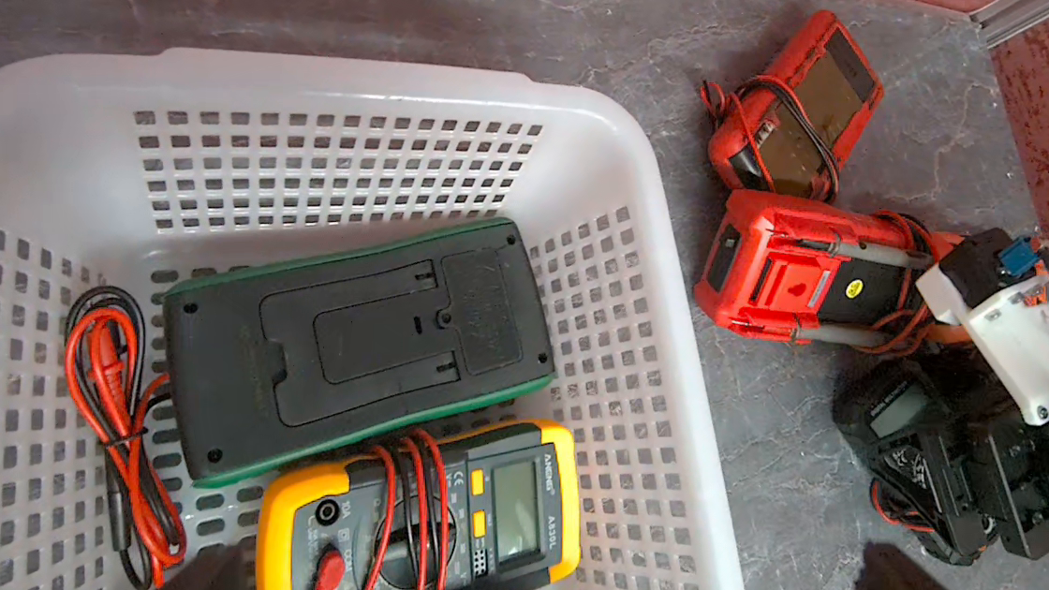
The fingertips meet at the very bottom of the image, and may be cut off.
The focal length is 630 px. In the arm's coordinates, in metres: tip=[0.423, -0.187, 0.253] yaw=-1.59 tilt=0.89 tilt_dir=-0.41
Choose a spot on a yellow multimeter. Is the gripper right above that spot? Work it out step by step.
Yellow multimeter: pixel (511, 466)
Where the gripper would land: (350, 506)
Gap right in the image ~ 0.072 m
Gap up in the image ~ 0.013 m
Image right, in the arm's axes = (cos(yaw), sin(yaw)) = (cos(-1.59), sin(-1.59)) = (-0.019, -1.000)
Image up, in the arm's axes = (-sin(yaw), cos(yaw)) = (1.000, -0.019)
Move = gap right * image right + gap up * image up = 0.072 * (-0.019, -1.000) + 0.013 * (1.000, -0.019) = (0.012, -0.072) m
Goal = tip + move = (0.423, -0.187) + (0.012, -0.072) = (0.435, -0.259) m
Length of the move = sqrt(0.012**2 + (-0.072)**2) = 0.073 m
Lined up (within 0.02 m)? 0.073 >= 0.02, so no
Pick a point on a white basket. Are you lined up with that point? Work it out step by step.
White basket: pixel (125, 169)
Where the gripper would land: (350, 506)
Gap right in the image ~ -0.097 m
Gap up in the image ~ 0.115 m
Image right, in the arm's axes = (cos(yaw), sin(yaw)) = (cos(-1.59), sin(-1.59)) = (-0.019, -1.000)
Image up, in the arm's axes = (-sin(yaw), cos(yaw)) = (1.000, -0.019)
Move = gap right * image right + gap up * image up = -0.097 * (-0.019, -1.000) + 0.115 * (1.000, -0.019) = (0.117, 0.095) m
Goal = tip + move = (0.423, -0.187) + (0.117, 0.095) = (0.540, -0.092) m
Length of the move = sqrt(0.117**2 + 0.095**2) = 0.151 m
Lined up (within 0.02 m)? 0.151 >= 0.02, so no
